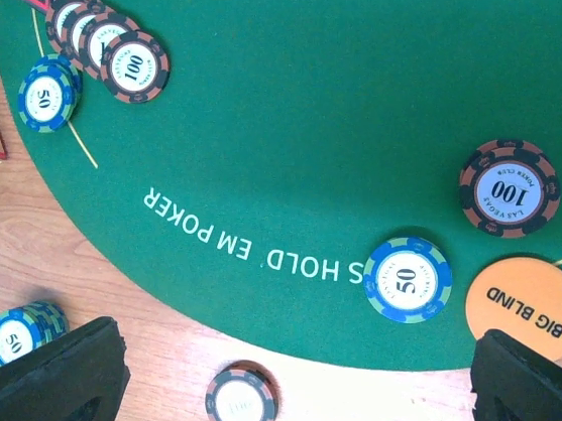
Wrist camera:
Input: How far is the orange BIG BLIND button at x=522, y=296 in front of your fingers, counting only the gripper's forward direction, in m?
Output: ~0.072 m
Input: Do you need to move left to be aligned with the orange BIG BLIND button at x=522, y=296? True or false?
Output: false
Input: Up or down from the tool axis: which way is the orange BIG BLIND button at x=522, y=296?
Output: down
